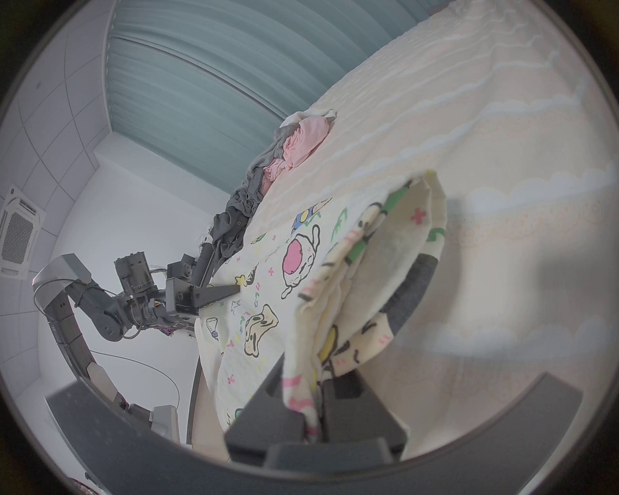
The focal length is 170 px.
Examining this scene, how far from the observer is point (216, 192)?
7.352 ft

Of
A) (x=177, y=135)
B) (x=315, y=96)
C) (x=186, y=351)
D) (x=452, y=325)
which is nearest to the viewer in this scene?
(x=452, y=325)

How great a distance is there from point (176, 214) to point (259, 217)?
229.6 cm

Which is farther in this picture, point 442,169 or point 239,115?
point 239,115

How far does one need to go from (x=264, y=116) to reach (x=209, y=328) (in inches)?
65.29

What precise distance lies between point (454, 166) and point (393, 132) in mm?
101

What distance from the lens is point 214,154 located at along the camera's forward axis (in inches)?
66.76

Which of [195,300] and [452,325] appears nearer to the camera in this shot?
[452,325]

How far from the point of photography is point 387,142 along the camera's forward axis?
158 millimetres

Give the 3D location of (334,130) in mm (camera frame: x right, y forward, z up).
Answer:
(56, 319, 257)

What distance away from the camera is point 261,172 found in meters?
0.55

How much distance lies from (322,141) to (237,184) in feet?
7.12

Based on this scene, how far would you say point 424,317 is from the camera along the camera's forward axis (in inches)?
2.88

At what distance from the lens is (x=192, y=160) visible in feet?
5.92

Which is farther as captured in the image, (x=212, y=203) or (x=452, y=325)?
(x=212, y=203)

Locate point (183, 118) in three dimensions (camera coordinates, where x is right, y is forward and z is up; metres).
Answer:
(-1.355, 1.234, 1.386)

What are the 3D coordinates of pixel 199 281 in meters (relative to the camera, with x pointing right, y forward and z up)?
(-1.457, 1.948, -0.445)

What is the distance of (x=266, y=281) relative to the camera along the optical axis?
145 millimetres

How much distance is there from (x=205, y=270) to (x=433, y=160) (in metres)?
2.47

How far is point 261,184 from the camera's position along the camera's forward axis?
562 millimetres

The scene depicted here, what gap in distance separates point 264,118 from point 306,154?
4.405 ft

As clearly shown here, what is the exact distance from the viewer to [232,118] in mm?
1248

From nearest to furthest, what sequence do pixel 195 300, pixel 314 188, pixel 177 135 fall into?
pixel 195 300, pixel 314 188, pixel 177 135
